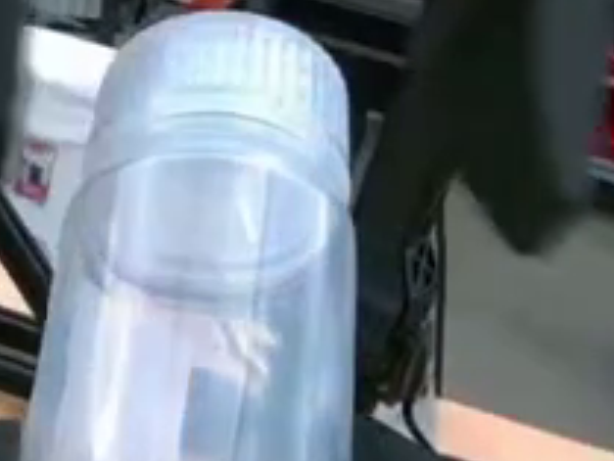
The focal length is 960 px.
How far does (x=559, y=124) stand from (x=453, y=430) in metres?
0.647

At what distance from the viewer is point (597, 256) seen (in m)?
3.936

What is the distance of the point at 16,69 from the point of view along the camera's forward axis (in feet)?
0.355

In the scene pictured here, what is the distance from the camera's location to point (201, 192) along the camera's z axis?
0.100 meters

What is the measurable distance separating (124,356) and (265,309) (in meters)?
0.015

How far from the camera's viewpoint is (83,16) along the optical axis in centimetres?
256.6

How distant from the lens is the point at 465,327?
300.5cm

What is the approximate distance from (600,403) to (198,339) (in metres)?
2.865

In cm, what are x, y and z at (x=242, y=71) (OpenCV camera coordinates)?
(-0.8, -1.8, 11.1)

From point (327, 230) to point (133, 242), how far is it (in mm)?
21

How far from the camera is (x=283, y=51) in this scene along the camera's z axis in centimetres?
11.5

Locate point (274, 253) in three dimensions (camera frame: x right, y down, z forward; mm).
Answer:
(-4, 2, 98)

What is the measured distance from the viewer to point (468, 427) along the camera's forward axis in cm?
75.8

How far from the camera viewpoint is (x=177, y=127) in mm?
106

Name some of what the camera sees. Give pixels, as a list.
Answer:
- clear pale-blue bottle (195, 300)
